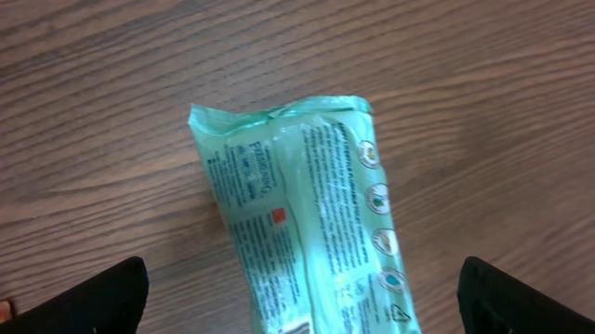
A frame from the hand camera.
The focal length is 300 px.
> How much up-down offset separates the teal packet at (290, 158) from the TCP's approach line in the tool frame? I need it in mm. Answer in a sentence.
The TCP, moving up or down in the tool frame to center on the teal packet, needs to go 25 mm up.
> How far must you still advance to be level with the teal packet? I need it in mm. Answer in a sentence.
For the fingertips to be even with the teal packet, the arm must advance 34 mm.
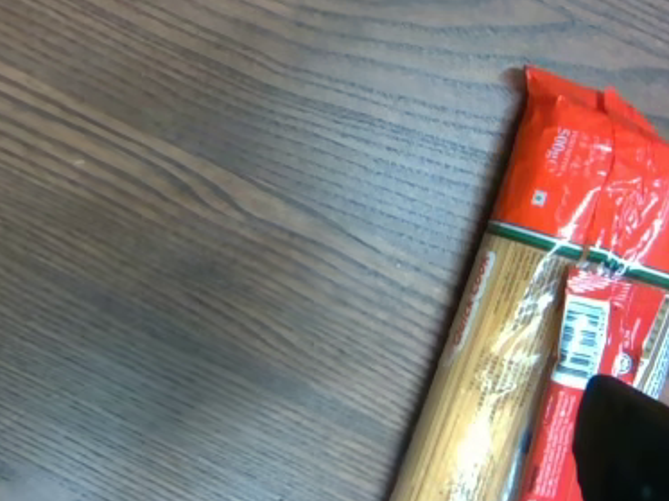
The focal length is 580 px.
> How far must you still advance to be level with the red pasta packet? I need it in mm. Answer in a sentence.
For the fingertips to be even with the red pasta packet, the arm must advance 117 mm.
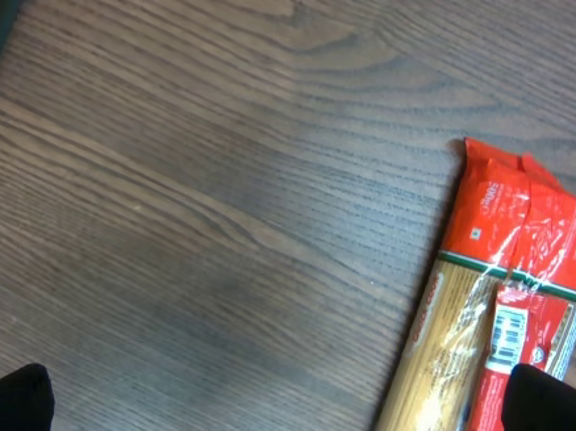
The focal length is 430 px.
> How far must you still advance to be level with the red pasta packet? I need it in mm. Answer in a sentence.
For the fingertips to be even with the red pasta packet, the arm must advance 125 mm.
